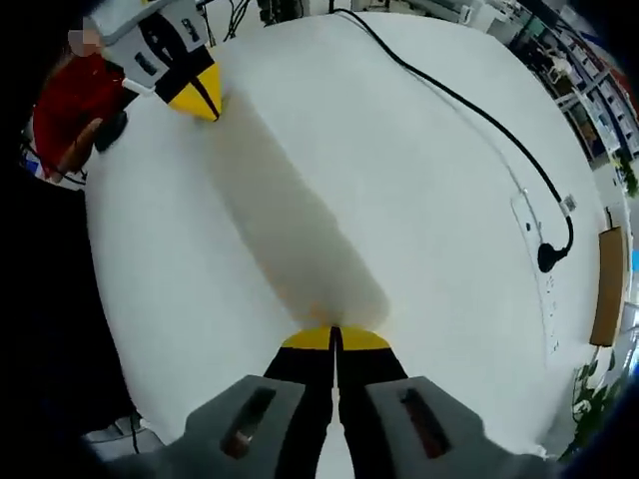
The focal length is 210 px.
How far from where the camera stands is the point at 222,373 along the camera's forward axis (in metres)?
0.136

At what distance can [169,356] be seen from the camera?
0.134m

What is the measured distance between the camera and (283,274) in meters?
0.153

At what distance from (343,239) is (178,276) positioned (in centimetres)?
15.0

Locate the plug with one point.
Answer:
[549,257]

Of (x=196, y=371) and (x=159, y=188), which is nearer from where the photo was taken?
(x=196, y=371)

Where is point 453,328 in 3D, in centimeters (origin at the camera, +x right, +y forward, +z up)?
(10.8, 14.9, -8.3)

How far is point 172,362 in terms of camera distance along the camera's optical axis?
13.3cm

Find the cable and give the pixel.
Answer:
(454, 96)

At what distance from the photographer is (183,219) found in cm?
15.7

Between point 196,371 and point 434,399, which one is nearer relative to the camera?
point 434,399

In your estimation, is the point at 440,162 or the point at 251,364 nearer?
the point at 251,364

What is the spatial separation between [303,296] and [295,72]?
0.778 feet

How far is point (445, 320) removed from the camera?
0.492ft

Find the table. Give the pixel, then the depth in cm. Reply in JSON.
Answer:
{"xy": [419, 200], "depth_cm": 16.6}

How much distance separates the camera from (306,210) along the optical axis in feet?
0.531

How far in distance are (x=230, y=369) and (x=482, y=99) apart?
440mm

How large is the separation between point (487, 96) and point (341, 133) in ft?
0.850

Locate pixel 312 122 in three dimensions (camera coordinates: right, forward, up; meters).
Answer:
(-0.017, 0.176, 0.104)

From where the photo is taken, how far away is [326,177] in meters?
0.167
